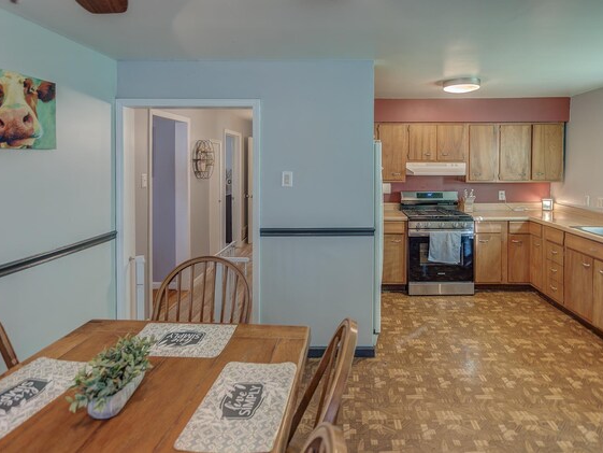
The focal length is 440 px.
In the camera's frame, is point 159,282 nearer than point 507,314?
No

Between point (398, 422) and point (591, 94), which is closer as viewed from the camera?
point (398, 422)

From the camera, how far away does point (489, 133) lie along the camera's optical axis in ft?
16.3

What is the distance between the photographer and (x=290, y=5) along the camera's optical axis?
82.3 inches

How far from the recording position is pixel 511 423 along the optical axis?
2316 millimetres

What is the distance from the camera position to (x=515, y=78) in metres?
3.77

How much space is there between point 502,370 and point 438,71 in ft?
7.54

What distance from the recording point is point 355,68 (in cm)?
314

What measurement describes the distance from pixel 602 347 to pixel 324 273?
7.28ft

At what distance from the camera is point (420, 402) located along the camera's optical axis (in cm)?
255

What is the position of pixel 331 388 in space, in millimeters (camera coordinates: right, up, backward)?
(72, -387, -1057)

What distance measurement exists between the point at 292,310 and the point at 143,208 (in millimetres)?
1916

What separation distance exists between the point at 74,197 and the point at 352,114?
1906 millimetres

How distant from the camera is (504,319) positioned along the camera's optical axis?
3.99 m

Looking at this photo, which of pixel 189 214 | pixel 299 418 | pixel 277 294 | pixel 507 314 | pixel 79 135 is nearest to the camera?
pixel 299 418

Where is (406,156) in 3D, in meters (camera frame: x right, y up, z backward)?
(1.21, 0.80, -5.07)

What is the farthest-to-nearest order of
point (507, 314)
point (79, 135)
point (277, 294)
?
point (507, 314) → point (277, 294) → point (79, 135)

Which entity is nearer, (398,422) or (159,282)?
(398,422)

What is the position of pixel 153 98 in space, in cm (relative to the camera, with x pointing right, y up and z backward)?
(-106, 91, -320)

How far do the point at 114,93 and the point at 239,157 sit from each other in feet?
14.6

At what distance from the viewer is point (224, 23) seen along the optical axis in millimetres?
2345

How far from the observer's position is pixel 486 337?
356 centimetres

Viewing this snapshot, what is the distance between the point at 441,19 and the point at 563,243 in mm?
2705
